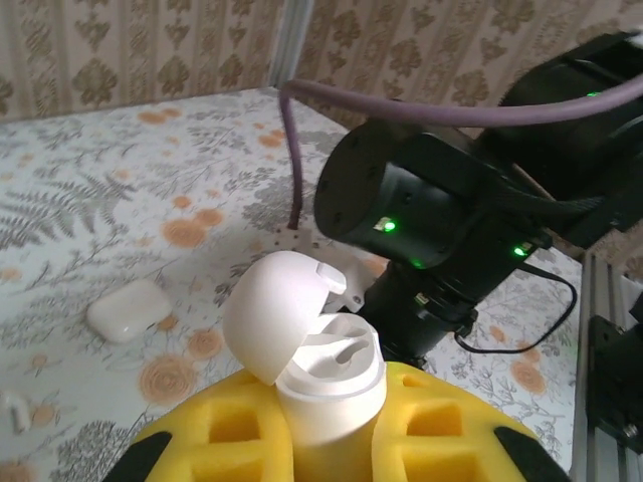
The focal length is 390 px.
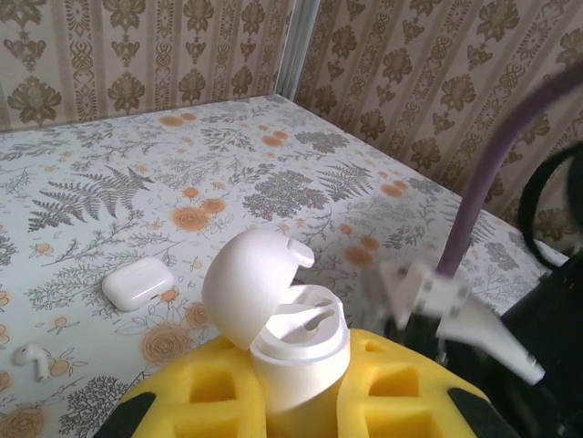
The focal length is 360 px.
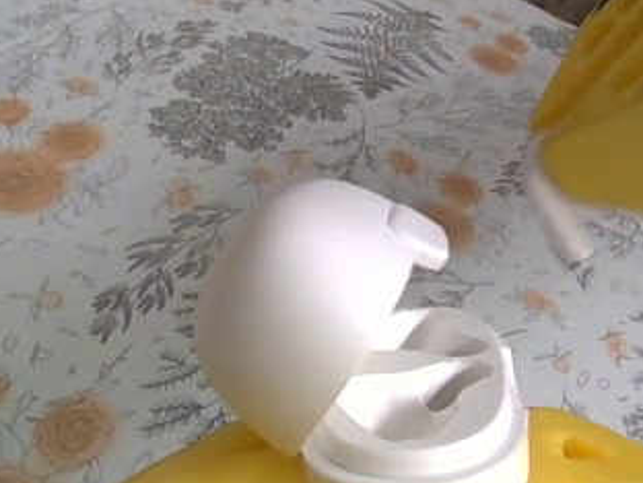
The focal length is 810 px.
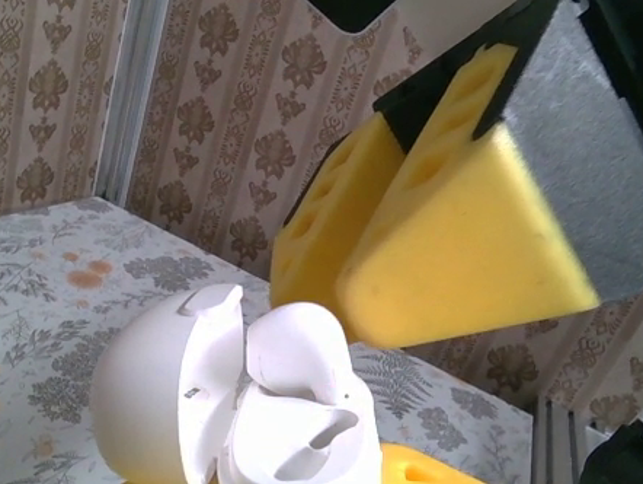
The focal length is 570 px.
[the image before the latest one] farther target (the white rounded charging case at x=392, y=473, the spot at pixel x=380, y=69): spot at pixel x=380, y=69
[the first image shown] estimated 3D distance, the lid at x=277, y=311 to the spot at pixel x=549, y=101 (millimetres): 188
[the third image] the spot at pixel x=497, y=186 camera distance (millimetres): 491
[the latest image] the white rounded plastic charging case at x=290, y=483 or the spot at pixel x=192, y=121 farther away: spot at pixel x=192, y=121
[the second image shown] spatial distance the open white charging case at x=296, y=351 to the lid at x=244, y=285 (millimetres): 15
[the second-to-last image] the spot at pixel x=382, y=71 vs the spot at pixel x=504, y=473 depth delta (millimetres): 490
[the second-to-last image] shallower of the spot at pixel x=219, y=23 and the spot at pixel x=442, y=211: spot at pixel x=442, y=211
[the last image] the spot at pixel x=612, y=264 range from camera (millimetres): 98
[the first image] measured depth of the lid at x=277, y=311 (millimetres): 66
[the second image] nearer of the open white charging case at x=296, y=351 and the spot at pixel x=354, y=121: open white charging case at x=296, y=351
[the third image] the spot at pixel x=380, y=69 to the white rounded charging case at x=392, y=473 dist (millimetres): 513
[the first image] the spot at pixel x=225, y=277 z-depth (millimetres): 392
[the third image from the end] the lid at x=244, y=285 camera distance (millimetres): 67
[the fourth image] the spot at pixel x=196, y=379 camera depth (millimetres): 67
